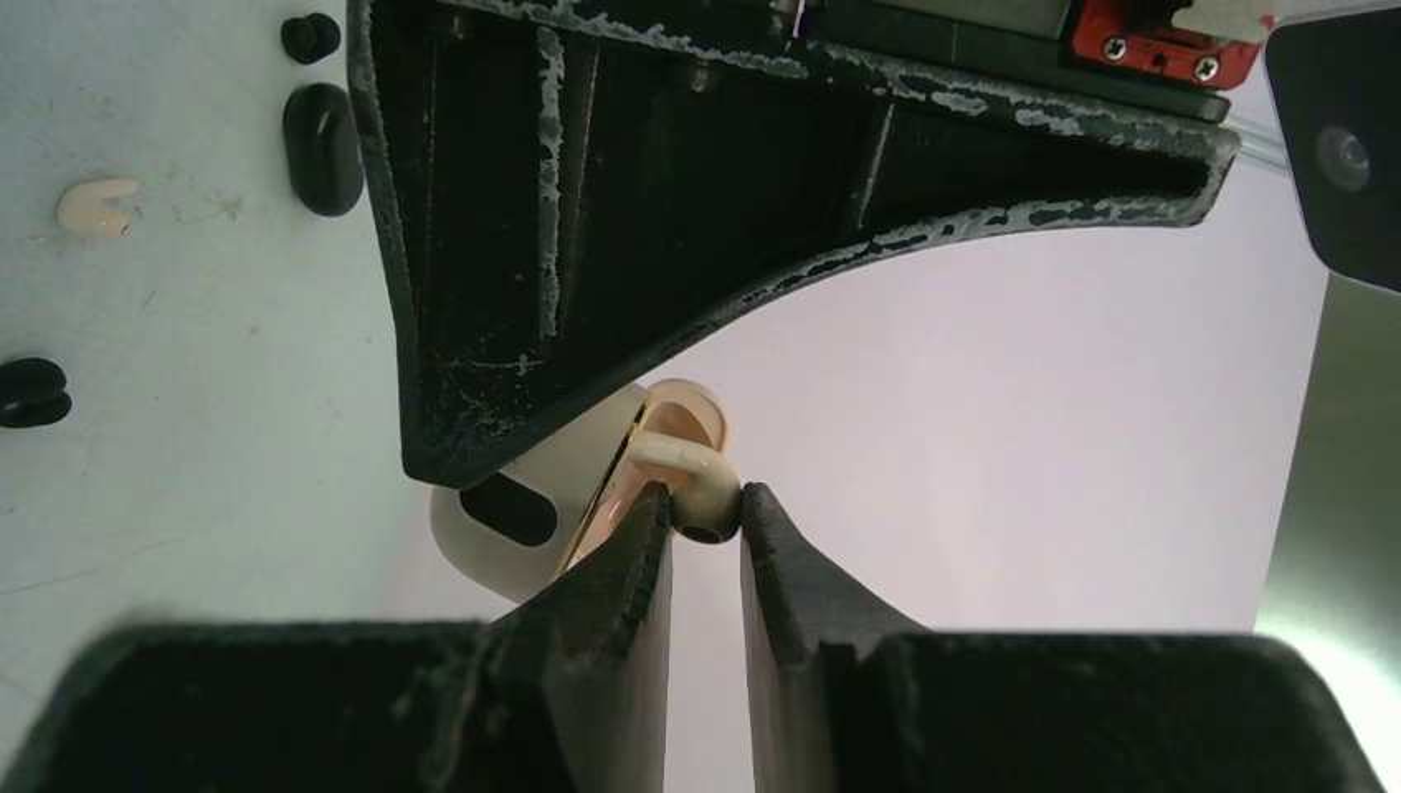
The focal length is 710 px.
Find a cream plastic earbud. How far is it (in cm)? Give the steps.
Position in the image: (94, 218)
Edge pixels: (98, 180), (98, 238)
Size in pixels = 238 - 180 = 58 px
Real size ~ 2.1 cm
Distance from the camera = focal length * real size / size in pixels = 710 * 2.1 / 58 = 25.7 cm
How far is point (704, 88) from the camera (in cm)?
8.5
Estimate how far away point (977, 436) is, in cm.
79.0
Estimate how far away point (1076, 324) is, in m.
0.811
